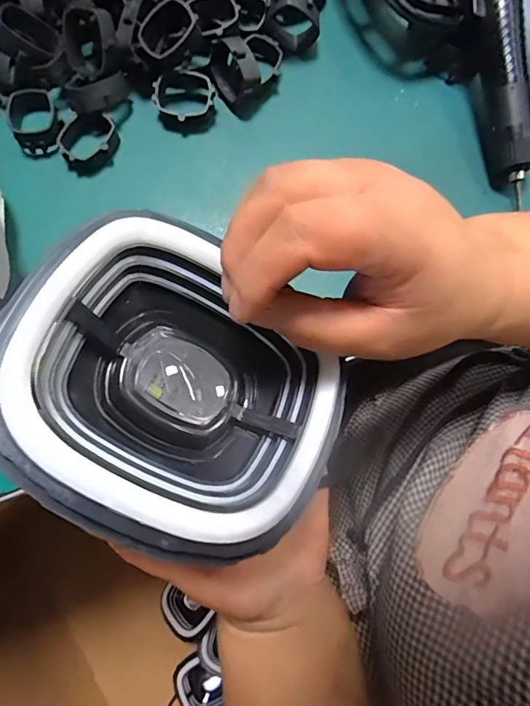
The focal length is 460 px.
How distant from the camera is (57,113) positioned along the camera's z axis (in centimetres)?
39.9

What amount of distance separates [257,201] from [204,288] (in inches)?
2.27

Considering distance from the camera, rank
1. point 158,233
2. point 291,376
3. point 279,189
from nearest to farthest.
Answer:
point 279,189
point 158,233
point 291,376

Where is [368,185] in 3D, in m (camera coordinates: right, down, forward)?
(0.037, -0.059, 0.163)

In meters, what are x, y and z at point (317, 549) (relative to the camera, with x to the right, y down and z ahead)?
(0.029, 0.109, 0.254)

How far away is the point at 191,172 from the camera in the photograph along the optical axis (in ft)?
1.287

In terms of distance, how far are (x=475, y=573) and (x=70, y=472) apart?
0.193 metres

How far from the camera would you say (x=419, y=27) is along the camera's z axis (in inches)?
15.15

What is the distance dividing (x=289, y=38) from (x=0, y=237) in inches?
11.94

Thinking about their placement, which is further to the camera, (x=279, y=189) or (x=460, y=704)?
(x=460, y=704)

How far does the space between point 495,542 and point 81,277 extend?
0.746 ft

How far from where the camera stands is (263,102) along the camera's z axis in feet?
1.329

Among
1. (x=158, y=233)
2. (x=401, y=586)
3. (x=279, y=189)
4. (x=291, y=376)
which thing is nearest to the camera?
(x=279, y=189)

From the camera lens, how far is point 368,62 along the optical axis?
416mm

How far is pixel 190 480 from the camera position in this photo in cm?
19.1

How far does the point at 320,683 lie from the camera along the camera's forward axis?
241mm

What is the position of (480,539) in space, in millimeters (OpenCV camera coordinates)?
(109, 95, 233)

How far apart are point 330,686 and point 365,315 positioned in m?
0.200

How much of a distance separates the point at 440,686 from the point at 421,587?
0.139 feet

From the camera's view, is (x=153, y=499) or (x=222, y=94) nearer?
(x=153, y=499)

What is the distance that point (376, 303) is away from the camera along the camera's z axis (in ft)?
0.590

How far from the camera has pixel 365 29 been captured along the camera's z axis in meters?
0.420

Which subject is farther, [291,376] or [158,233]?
[291,376]
